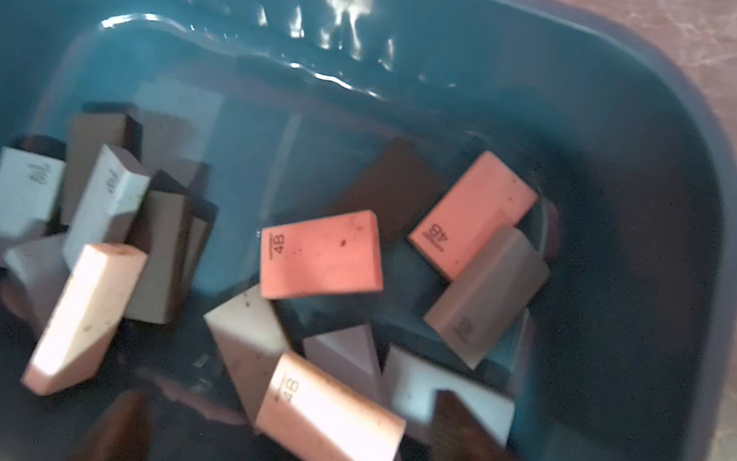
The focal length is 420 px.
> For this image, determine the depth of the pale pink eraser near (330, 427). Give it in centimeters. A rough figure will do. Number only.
15
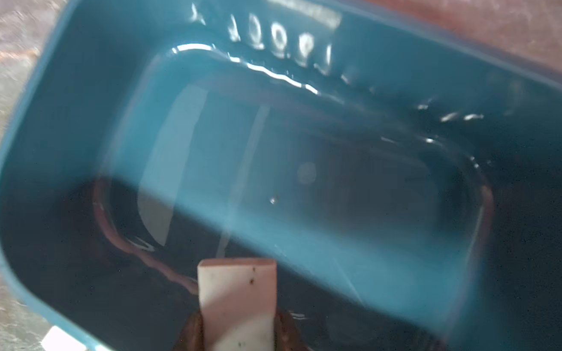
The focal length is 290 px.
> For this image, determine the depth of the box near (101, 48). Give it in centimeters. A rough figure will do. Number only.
15
